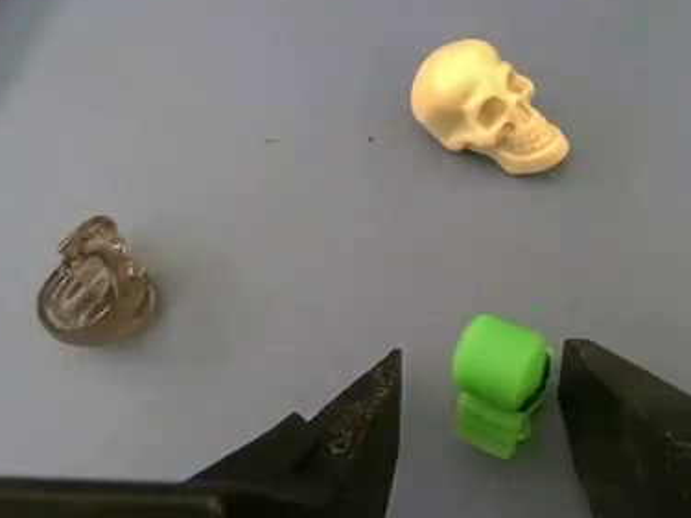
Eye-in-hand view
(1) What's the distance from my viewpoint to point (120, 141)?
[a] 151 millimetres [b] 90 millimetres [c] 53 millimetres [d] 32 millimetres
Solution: [a] 151 millimetres
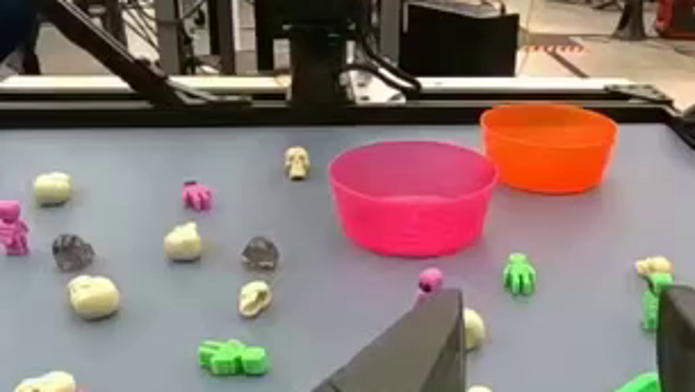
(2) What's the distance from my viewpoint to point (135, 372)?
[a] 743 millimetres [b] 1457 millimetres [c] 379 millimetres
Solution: [c] 379 millimetres
